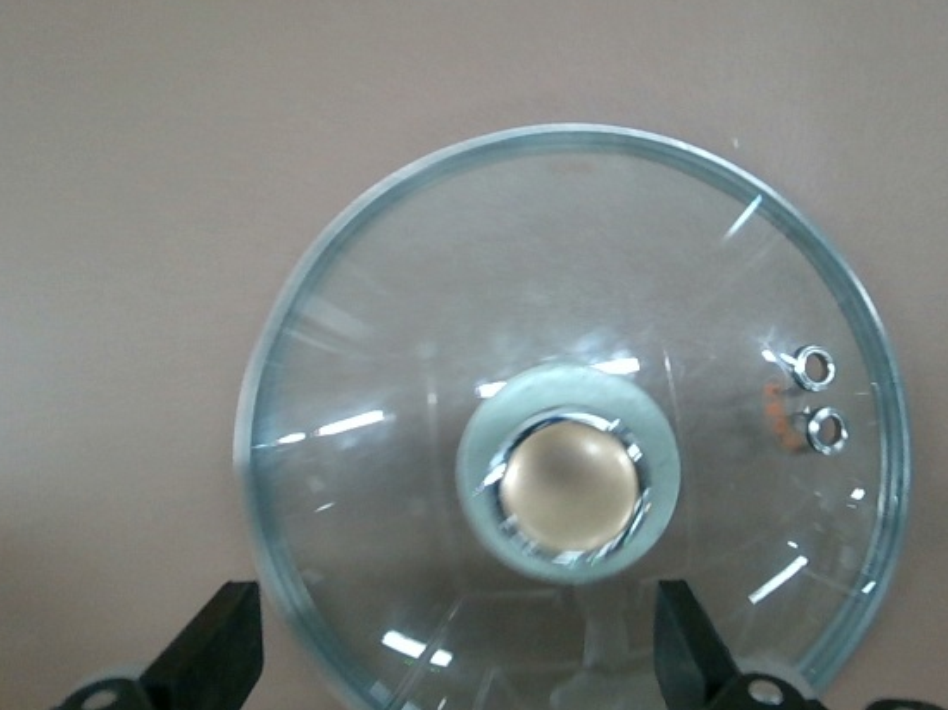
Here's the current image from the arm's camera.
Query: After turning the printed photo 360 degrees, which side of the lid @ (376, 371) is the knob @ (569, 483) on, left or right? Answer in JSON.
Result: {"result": "right"}
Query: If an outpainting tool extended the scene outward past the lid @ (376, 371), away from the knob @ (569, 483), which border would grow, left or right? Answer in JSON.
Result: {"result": "left"}
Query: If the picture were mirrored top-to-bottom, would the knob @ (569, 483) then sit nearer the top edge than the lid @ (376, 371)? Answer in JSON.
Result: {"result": "yes"}
